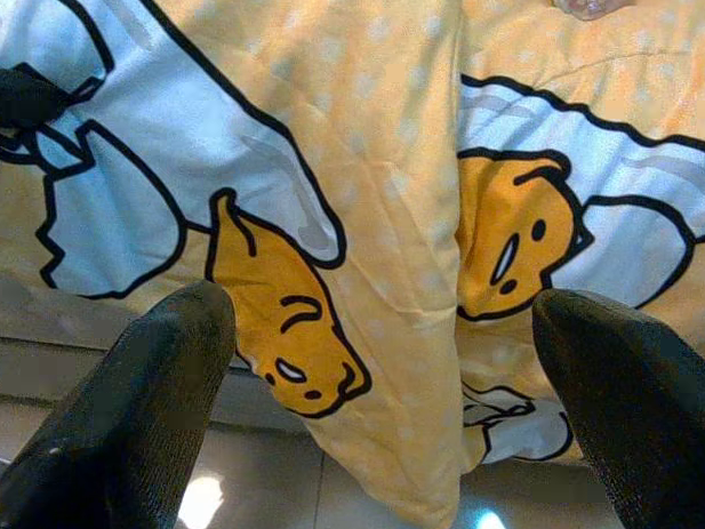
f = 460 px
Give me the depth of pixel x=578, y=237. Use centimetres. 27.0
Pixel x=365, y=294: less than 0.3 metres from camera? Yes
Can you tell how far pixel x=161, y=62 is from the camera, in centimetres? 25.0
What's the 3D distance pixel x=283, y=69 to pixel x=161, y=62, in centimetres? 7.0
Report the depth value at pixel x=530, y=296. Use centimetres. 28.6
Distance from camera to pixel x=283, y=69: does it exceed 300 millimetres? No
